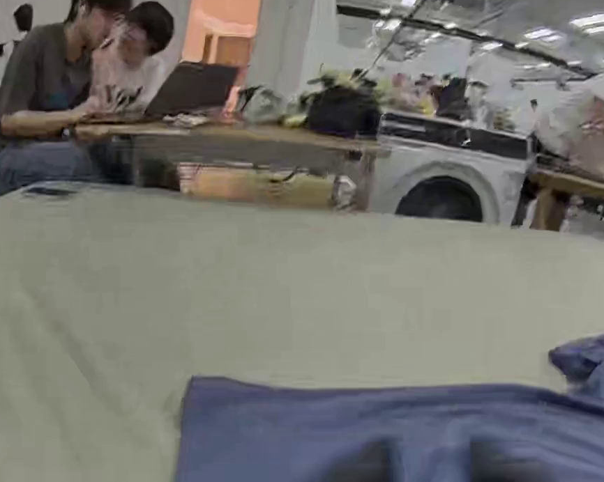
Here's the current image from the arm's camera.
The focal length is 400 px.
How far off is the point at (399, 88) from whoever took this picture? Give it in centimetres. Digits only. 158.6
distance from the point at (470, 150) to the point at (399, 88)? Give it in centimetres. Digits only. 46.2
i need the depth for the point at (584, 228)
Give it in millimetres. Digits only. 3578
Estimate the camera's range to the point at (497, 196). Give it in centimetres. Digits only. 138.7
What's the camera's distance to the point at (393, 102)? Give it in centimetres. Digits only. 144.0
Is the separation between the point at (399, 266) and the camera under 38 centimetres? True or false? false
